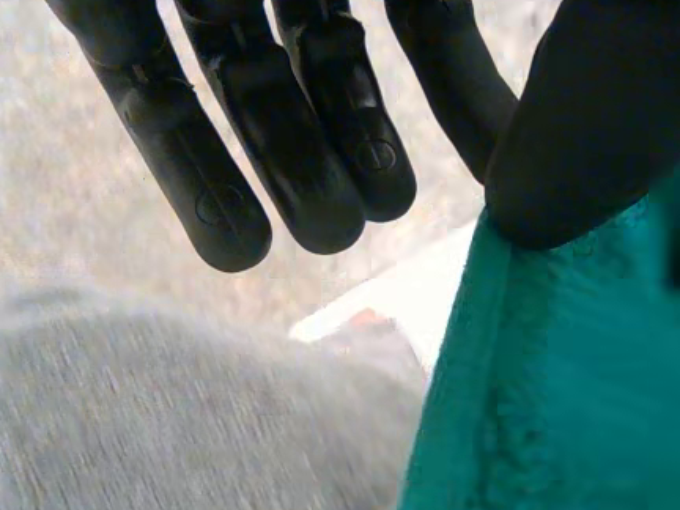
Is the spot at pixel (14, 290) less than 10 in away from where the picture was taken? No.
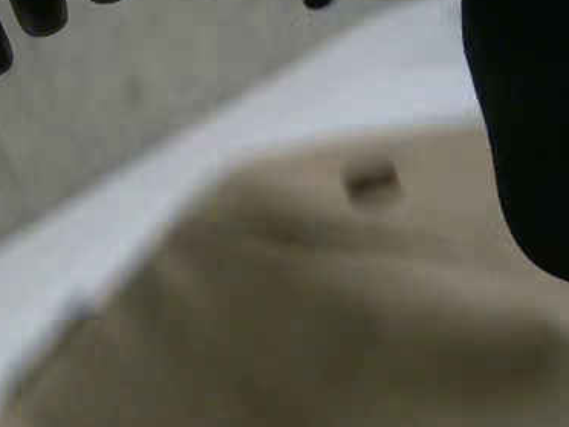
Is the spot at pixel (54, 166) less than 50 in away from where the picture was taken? Yes.
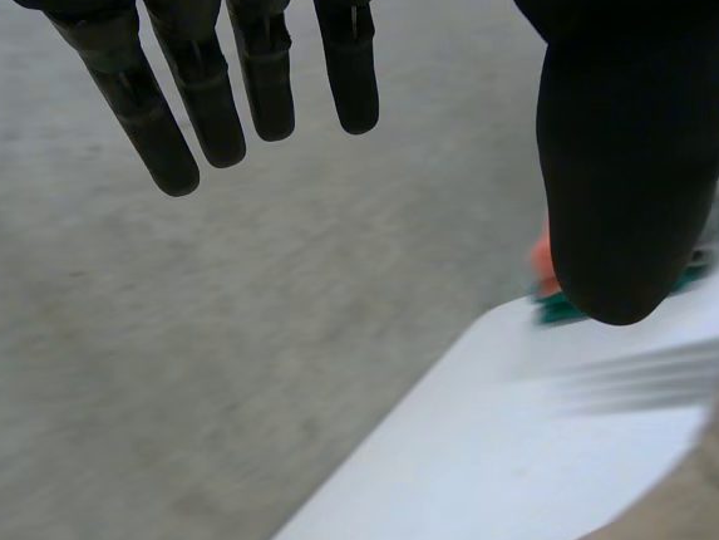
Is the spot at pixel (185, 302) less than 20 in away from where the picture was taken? No.
